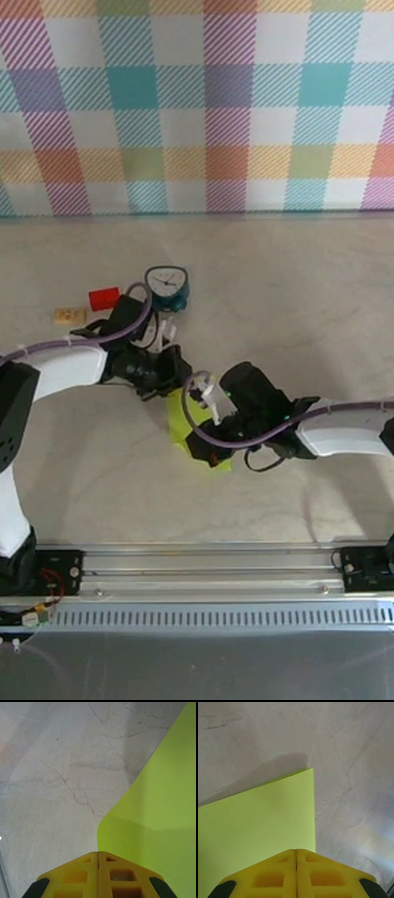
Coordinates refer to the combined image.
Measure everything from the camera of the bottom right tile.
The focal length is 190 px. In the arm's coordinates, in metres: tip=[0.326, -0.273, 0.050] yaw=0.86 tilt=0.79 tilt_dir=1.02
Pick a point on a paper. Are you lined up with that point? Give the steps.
Paper: at (238, 825)
Spot straight below the gripper: (259, 835)
Offset right in the picture ~ -0.013 m
Offset up in the picture ~ 0.012 m
Picture right, in the arm's axes = (cos(yaw), sin(yaw)) = (cos(0.86), sin(0.86)) = (0.652, 0.758)
Picture up, in the arm's axes = (-sin(yaw), cos(yaw)) = (-0.758, 0.652)
Move = offset right * picture right + offset up * picture up = -0.013 * (0.652, 0.758) + 0.012 * (-0.758, 0.652) = (-0.018, -0.002) m
Target = tip + move = (0.326, -0.273) + (-0.018, -0.002) = (0.308, -0.275) m
Distance to move = sqrt((-0.018)**2 + (-0.002)**2) = 0.018 m
Lined up (within 0.02 m)? 0.018 < 0.02, so yes
